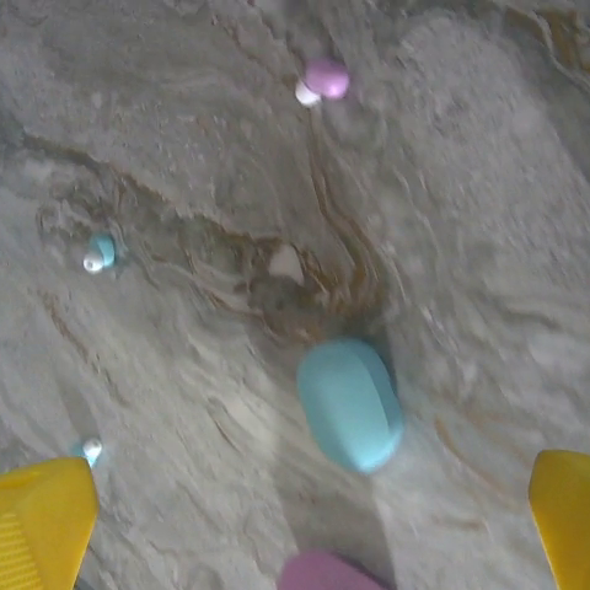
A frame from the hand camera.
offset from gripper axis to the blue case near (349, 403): Right 1.8 centimeters; down 6.2 centimeters.
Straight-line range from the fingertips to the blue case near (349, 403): 12.0 centimeters.
